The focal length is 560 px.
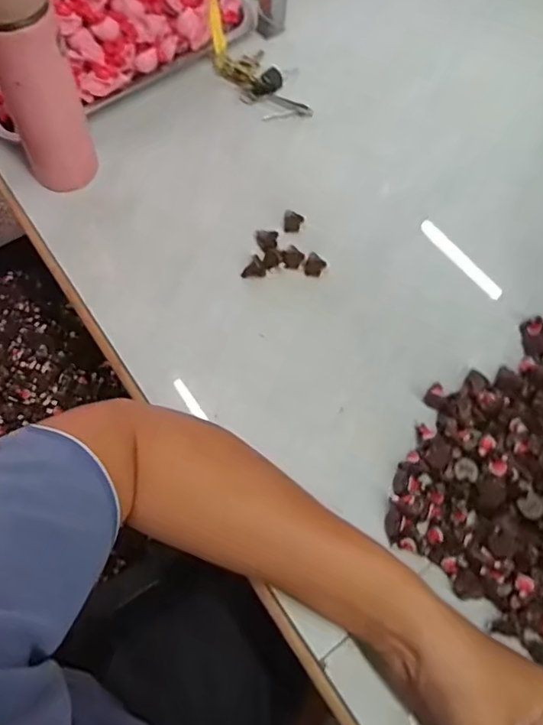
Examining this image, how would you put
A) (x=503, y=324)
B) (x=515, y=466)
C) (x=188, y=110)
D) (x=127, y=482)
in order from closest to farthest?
(x=127, y=482) → (x=515, y=466) → (x=503, y=324) → (x=188, y=110)

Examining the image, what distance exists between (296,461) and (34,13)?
0.41 m

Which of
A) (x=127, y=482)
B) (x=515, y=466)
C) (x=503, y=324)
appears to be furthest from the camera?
(x=503, y=324)

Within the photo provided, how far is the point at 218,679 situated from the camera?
568 mm

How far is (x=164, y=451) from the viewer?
0.44 metres

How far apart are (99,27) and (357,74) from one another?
0.994 ft

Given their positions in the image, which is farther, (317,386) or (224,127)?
(224,127)

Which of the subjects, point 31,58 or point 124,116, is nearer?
point 31,58

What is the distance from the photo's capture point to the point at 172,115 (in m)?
0.59

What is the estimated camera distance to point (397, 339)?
0.53 metres

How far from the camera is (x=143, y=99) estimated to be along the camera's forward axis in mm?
591

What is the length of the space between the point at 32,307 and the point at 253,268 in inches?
15.45

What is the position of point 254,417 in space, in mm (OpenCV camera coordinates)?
(-17, 45, 497)

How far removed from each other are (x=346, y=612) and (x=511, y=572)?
135 millimetres

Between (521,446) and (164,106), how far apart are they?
0.49 m

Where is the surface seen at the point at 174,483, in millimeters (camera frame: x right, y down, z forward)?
(-76, 91, 439)

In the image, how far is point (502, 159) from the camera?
0.62 metres

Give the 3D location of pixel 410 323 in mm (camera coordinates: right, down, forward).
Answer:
(127, -40, 535)

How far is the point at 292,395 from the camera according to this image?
0.51 m

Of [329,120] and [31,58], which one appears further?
[329,120]

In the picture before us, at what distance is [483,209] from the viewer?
23.36 inches

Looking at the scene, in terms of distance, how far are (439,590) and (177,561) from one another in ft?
0.84

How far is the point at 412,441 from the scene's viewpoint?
0.49 meters
